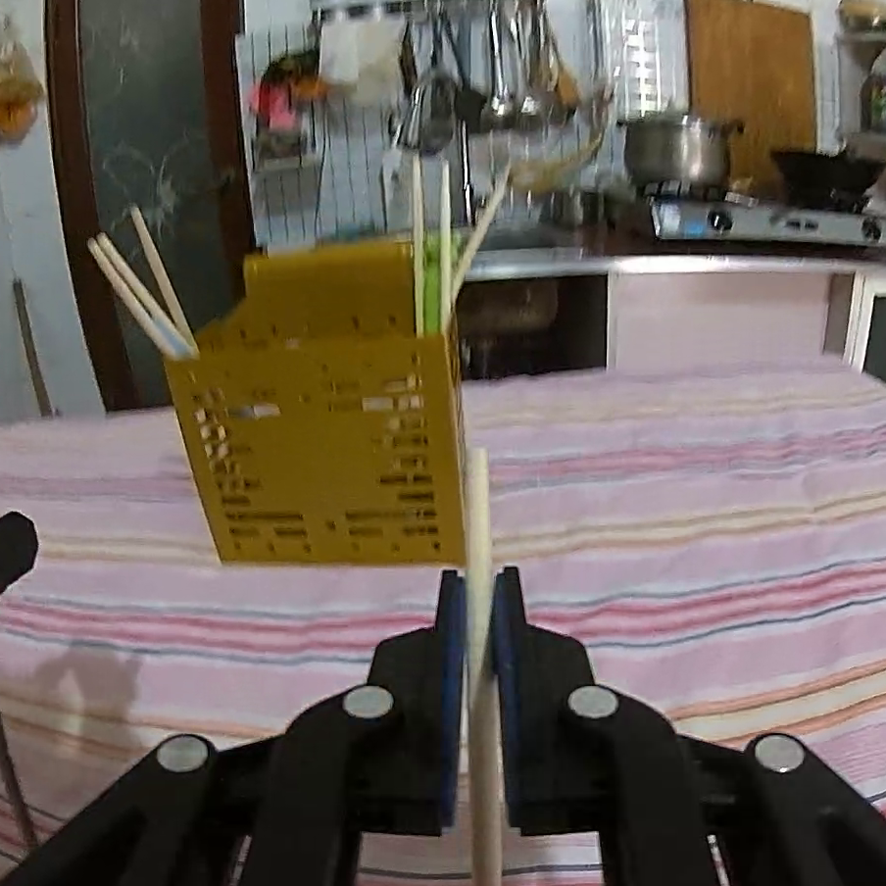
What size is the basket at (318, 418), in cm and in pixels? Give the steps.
Physical size ≈ 17.8 cm
Edge pixels: (306, 253), (321, 562)
Size in pixels = √((321 − 306)² + (562 − 253)²) = 309 px
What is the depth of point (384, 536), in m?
0.318
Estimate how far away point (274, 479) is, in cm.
30.6
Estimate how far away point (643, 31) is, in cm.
131.5
